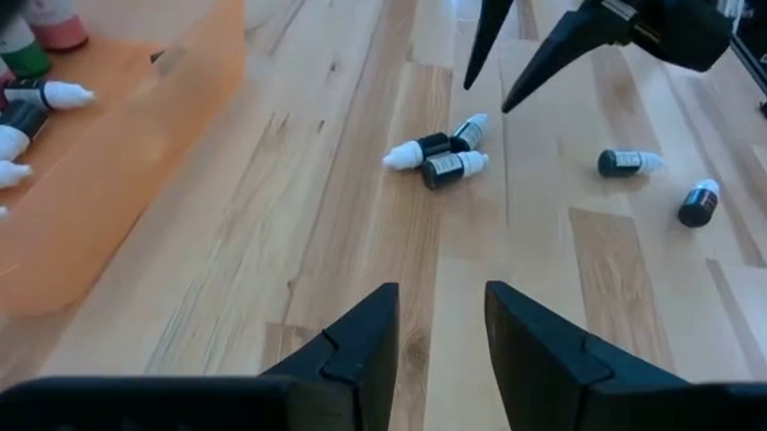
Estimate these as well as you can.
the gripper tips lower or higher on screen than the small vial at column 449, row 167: lower
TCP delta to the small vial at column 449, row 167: 1.6 centimeters right / 0.3 centimeters up / 16.9 centimeters forward
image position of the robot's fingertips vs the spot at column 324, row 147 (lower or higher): lower
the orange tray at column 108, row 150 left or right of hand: left
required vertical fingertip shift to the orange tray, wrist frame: 2.5 centimeters up
